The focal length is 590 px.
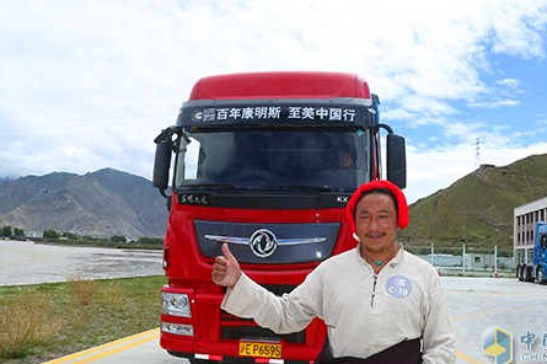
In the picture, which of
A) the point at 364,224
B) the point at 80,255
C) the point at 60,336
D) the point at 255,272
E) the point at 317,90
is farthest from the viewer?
the point at 80,255

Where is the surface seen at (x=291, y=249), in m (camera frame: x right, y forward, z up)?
(0.16, 5.16, -0.58)

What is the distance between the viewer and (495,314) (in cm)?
1348

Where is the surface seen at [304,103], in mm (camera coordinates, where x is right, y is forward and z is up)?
(307, 5903, 780)

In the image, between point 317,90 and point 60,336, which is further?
point 60,336

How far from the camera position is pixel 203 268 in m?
5.32

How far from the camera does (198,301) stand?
531cm

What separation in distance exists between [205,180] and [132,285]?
12.8 metres

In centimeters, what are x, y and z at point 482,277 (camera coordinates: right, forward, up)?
(1356, 3808, -618)

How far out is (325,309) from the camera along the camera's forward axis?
285cm

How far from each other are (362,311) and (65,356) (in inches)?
227

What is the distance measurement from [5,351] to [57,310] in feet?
14.3

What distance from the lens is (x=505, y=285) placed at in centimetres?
2680

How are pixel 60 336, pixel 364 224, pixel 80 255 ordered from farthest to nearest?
1. pixel 80 255
2. pixel 60 336
3. pixel 364 224

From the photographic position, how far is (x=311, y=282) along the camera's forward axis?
2950 millimetres

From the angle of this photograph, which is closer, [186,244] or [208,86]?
[186,244]

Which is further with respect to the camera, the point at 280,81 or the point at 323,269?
the point at 280,81

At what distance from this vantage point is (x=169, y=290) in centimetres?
547

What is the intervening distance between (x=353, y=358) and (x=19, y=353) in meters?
5.92

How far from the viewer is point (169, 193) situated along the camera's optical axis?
21.4 ft

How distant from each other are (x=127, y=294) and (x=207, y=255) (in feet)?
34.7

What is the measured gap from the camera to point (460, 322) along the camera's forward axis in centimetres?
1180

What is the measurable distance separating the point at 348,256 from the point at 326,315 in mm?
299
